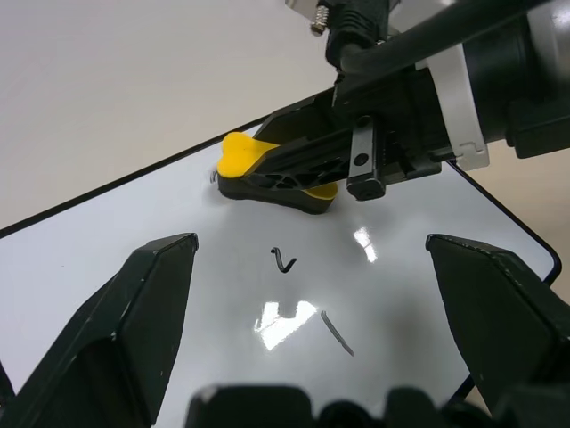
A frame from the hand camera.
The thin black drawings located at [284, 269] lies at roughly 0.183 metres from the camera.
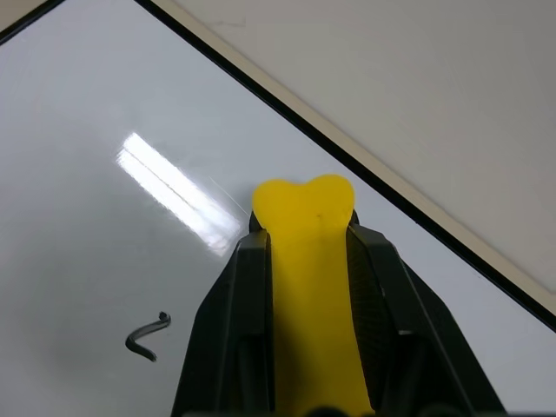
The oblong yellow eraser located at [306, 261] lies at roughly 0.095 metres from the camera.
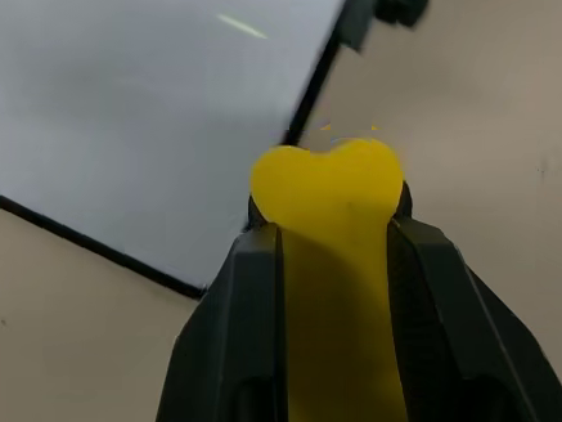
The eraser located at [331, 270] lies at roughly 0.095 metres from the camera.
